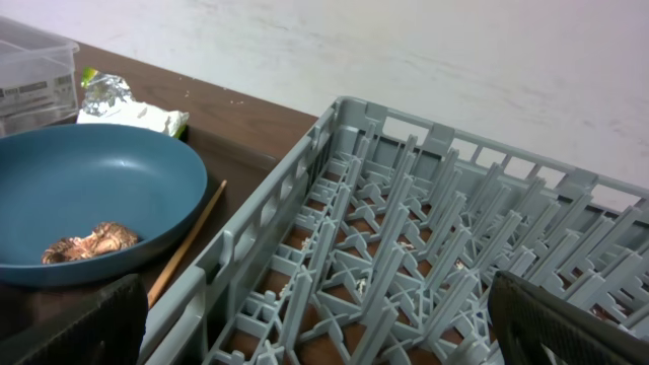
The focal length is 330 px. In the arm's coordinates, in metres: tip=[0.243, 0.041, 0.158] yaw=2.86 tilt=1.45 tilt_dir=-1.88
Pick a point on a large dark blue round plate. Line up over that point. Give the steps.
Large dark blue round plate: at (91, 173)
Spot straight below the gripper: below the picture
Error right in the picture ~ -0.225 m
Error up in the picture ~ 0.237 m
Picture right, in the arm's axes = (cos(yaw), sin(yaw)) = (cos(2.86), sin(2.86)) = (-0.961, 0.278)
Picture up, in the arm's axes = (-sin(yaw), cos(yaw)) = (-0.278, -0.961)
Move = error right * picture right + error up * picture up = -0.225 * (-0.961, 0.278) + 0.237 * (-0.278, -0.961) = (0.150, -0.290) m
Goal = tip + move = (0.243, 0.041) + (0.150, -0.290) = (0.393, -0.249) m
Length of the move = sqrt(0.150**2 + (-0.290)**2) = 0.326 m
Lined up before moving (within 0.02 m)? 0.326 >= 0.02, so no
